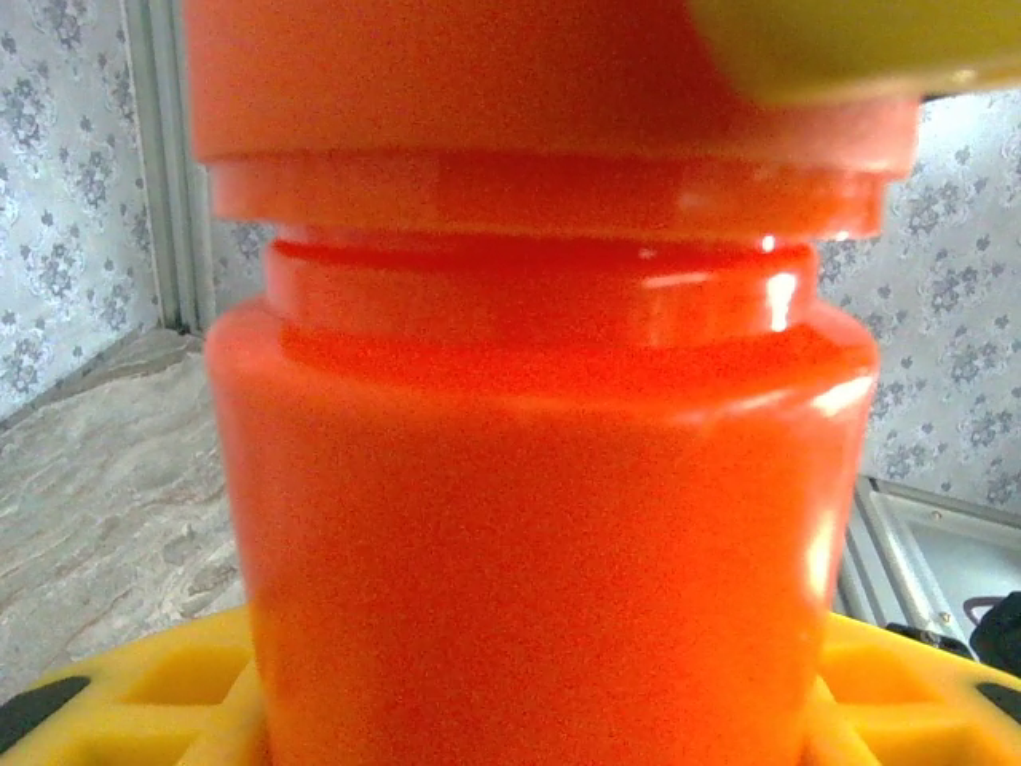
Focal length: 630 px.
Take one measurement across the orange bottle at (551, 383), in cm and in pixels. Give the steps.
True size ≈ 5.4 cm
Edges: (214, 383), (873, 383)
Size in pixels = 873 − 214 = 659 px
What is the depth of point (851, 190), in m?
0.047
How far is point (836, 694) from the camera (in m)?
0.070
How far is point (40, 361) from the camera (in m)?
0.540
